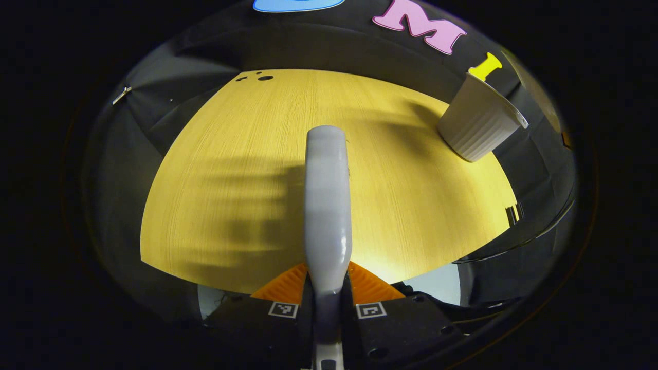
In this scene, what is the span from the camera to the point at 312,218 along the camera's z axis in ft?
0.35

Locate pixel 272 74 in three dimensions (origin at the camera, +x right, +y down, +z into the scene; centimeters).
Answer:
(-20.1, -46.3, 43.5)

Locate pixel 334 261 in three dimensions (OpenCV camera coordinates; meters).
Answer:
(0.004, 0.055, 0.098)

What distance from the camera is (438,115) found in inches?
17.92

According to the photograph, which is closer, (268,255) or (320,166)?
(320,166)

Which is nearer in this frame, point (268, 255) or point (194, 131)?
point (268, 255)

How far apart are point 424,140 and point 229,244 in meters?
0.46

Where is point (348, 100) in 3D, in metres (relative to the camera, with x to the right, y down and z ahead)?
(0.052, -0.259, 0.376)

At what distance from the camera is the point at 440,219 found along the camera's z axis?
9.31 inches

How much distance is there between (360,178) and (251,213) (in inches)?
6.72

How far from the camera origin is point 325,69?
49.8 cm

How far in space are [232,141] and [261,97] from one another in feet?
0.61

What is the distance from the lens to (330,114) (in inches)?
12.97

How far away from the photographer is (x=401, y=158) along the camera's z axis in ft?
0.96

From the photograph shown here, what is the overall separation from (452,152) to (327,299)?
471 millimetres

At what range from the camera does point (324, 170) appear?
0.12 meters

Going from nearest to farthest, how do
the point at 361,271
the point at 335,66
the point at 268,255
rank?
the point at 361,271, the point at 268,255, the point at 335,66

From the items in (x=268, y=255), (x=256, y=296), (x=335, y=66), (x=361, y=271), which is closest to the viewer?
(x=256, y=296)

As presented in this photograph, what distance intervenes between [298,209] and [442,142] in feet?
1.38

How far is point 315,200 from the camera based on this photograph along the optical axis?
0.11m

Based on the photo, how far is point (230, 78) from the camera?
44.0 centimetres

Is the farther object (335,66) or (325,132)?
(335,66)

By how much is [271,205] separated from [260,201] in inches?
0.67
